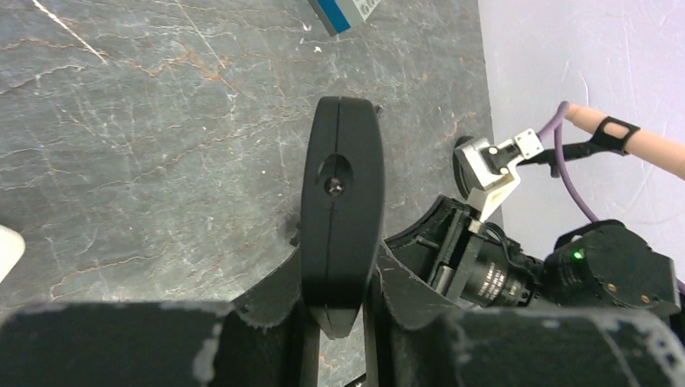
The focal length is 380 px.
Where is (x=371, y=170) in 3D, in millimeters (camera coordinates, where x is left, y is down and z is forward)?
(-6, -4, 72)

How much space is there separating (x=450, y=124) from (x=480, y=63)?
223mm

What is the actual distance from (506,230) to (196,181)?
2.326ft

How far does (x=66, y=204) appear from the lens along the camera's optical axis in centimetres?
22.2

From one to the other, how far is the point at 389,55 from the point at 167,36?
301 millimetres

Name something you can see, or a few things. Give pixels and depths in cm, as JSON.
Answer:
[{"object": "black oblong casing", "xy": [340, 206], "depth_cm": 7.1}]

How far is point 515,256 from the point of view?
0.309 meters

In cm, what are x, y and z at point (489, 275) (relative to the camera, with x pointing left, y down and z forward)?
(-11.7, 6.6, 29.8)

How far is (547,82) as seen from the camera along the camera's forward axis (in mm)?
756

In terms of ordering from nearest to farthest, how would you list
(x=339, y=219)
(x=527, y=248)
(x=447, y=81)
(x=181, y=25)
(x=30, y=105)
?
(x=339, y=219)
(x=30, y=105)
(x=181, y=25)
(x=447, y=81)
(x=527, y=248)

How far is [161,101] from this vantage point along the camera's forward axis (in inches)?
10.61

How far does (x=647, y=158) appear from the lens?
47.2 cm

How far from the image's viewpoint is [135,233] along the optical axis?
249 millimetres

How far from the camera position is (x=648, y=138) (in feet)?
1.543

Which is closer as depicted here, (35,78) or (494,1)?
(35,78)

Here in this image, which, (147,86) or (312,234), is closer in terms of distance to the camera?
(312,234)

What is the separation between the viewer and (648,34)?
64.8 cm

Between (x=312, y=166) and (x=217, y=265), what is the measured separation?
244 millimetres
